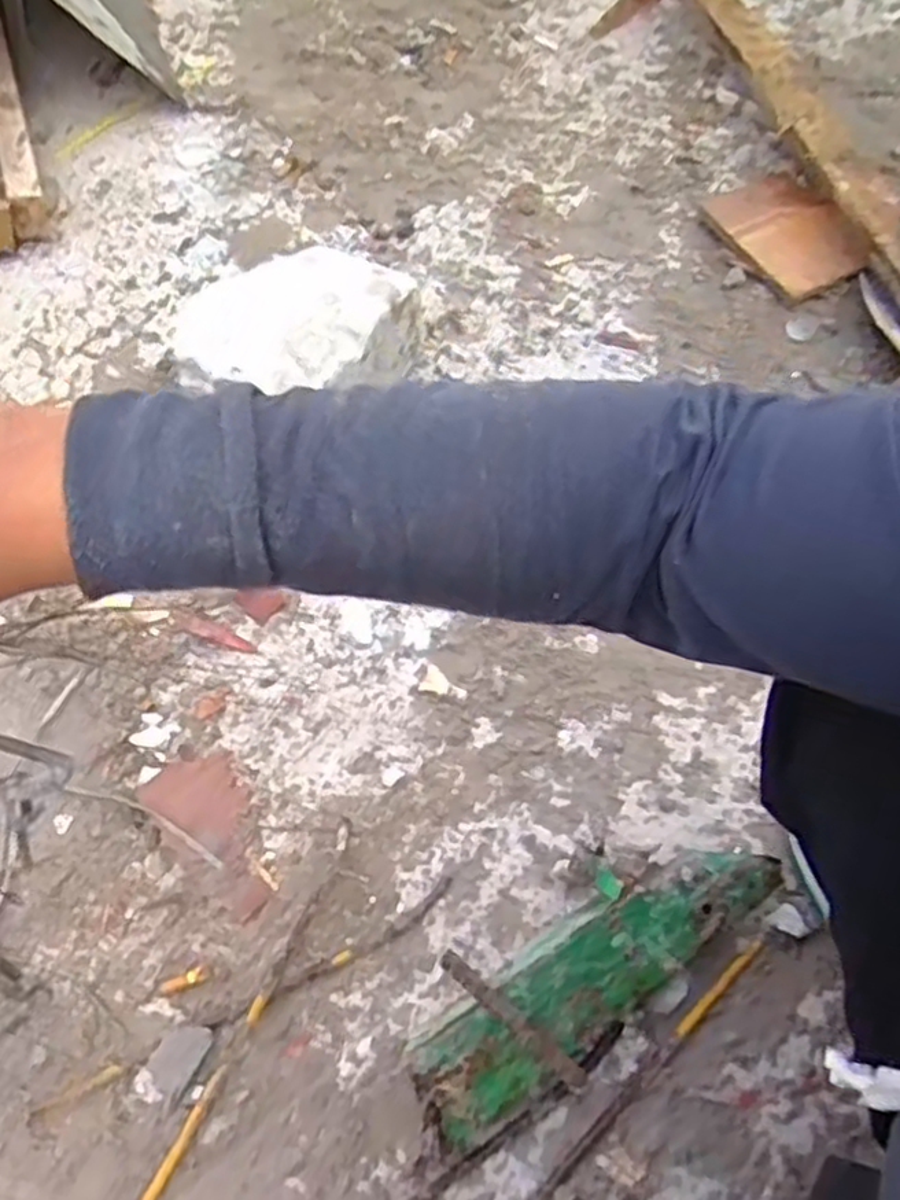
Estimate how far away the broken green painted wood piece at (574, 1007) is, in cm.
63.4
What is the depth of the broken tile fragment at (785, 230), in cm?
100.7
